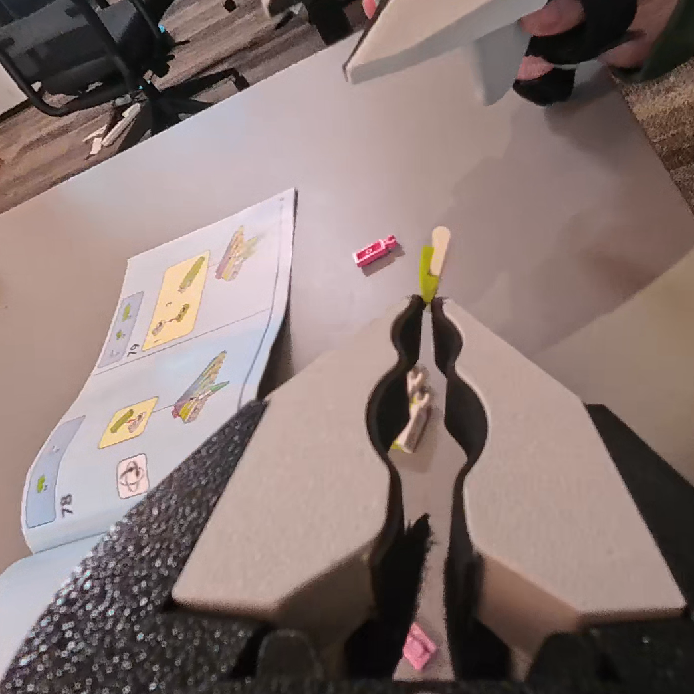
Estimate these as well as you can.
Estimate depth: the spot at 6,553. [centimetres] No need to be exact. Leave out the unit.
27
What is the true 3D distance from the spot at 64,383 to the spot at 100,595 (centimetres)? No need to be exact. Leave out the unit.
29
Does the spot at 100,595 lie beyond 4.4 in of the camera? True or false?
False
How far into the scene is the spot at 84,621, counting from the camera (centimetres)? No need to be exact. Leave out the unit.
7
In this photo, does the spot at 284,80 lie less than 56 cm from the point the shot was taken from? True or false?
True
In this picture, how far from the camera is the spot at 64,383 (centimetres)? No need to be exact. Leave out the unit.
33
